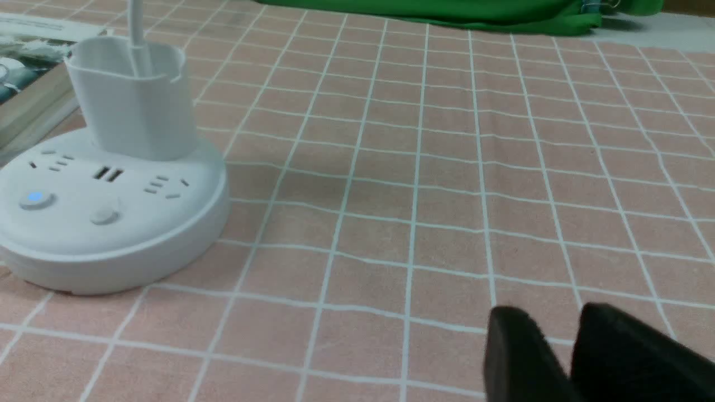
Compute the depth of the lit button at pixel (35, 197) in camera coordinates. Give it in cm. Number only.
27.2
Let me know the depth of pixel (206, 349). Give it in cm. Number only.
24.8
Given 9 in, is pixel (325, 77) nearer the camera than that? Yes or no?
no
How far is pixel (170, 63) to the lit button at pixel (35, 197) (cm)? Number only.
10.5
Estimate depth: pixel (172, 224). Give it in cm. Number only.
27.1
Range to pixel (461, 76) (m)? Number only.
0.480
